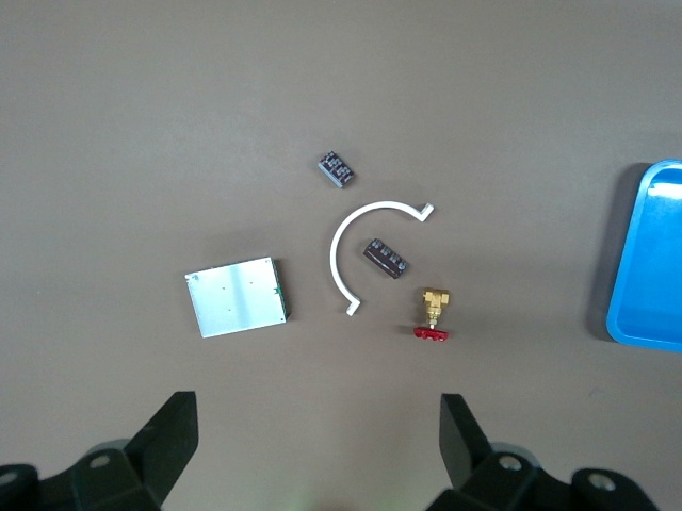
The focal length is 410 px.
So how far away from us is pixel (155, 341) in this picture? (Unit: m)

It's about 0.653 m away.

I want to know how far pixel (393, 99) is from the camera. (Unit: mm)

I'd estimate 584 mm.

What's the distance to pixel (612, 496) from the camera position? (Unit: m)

About 0.090 m.

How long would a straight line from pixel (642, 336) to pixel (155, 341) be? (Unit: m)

Roughly 0.737 m.

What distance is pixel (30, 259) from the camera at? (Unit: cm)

64.0 cm from the camera.

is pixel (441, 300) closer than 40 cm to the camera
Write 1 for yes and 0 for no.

0

